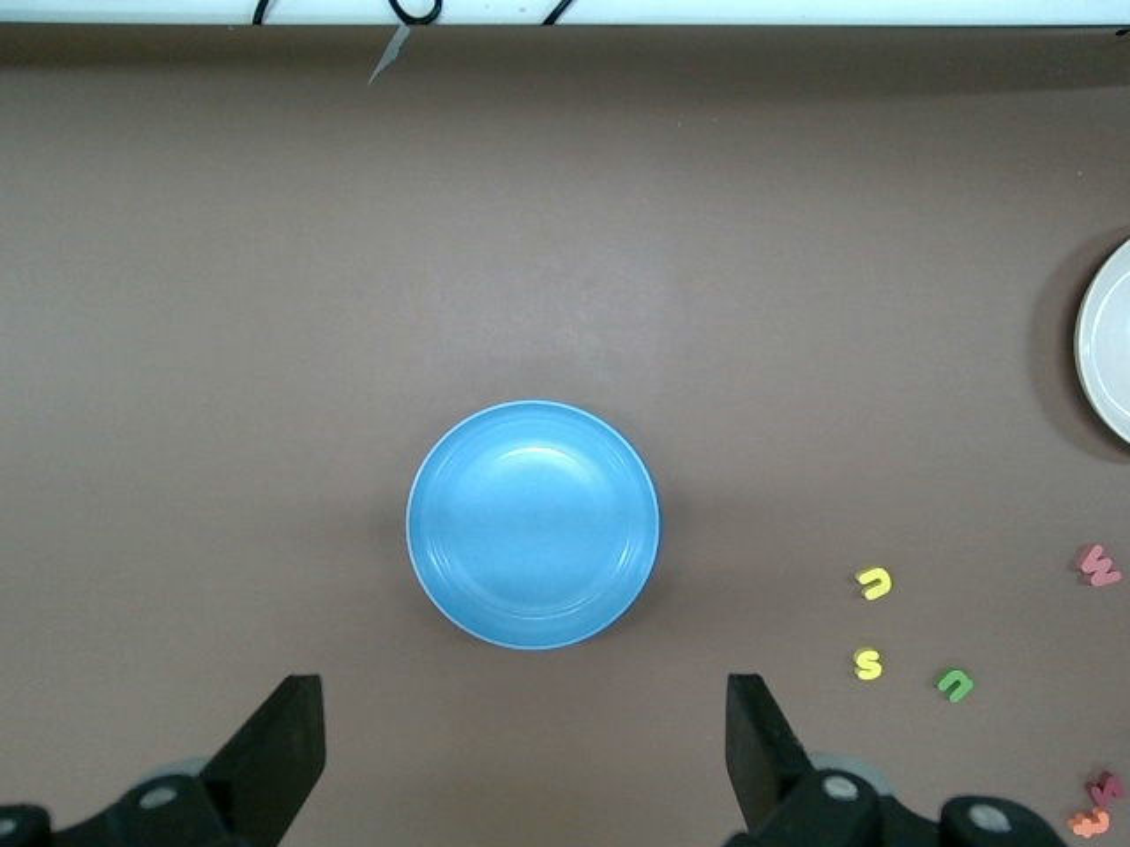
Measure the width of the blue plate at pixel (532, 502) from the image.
199mm.
